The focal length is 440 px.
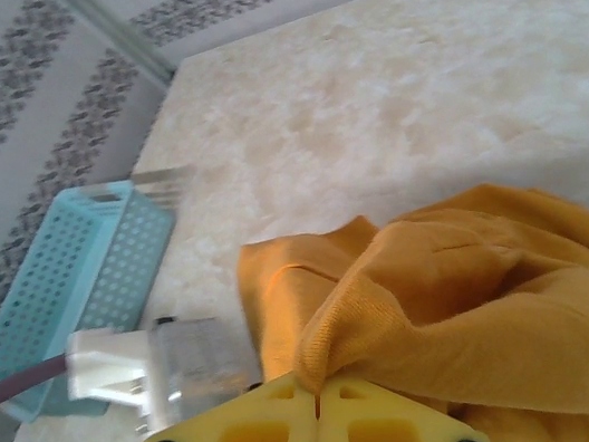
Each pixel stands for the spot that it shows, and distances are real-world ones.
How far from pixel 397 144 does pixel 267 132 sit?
0.204 metres

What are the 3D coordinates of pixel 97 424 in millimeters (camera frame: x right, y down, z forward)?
(-237, 246, 531)

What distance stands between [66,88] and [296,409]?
82.0 cm

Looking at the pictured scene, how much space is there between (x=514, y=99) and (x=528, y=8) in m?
0.113

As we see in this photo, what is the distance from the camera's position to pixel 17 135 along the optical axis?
69.3 centimetres

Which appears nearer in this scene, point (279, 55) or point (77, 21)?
point (279, 55)

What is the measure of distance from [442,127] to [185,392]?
373 mm

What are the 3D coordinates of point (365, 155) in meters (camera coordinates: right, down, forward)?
(0.077, -0.070, 0.473)

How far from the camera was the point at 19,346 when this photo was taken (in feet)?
2.078

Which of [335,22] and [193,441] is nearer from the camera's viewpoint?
[193,441]

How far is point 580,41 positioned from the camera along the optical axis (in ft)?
1.258

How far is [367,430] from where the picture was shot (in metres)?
0.070

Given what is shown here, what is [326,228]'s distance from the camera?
18.09 inches

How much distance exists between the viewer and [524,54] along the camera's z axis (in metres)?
0.412

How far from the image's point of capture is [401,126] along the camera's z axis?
46.2 cm

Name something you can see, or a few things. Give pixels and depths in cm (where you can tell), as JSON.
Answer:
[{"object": "t-shirt", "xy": [491, 324]}, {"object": "white plug", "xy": [123, 371], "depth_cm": 16.1}]

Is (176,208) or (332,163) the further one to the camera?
(176,208)

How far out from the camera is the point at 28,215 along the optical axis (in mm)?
702
